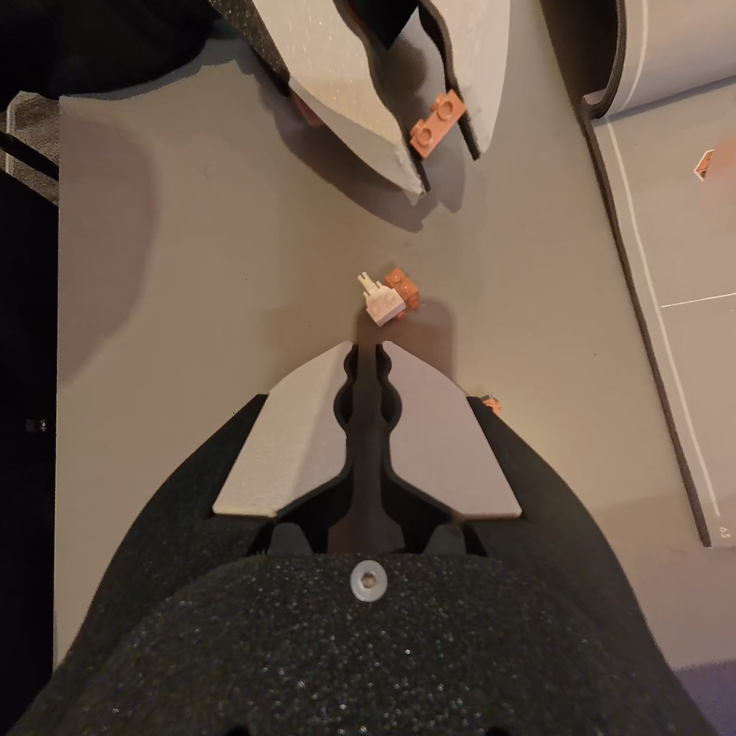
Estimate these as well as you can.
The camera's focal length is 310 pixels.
viewer distance to the spot at (469, 538) ... 2.4 inches.
measured depth of the spot at (253, 271) ... 6.9 inches.
the spot at (173, 429) depth (from camera) ... 6.9 inches.
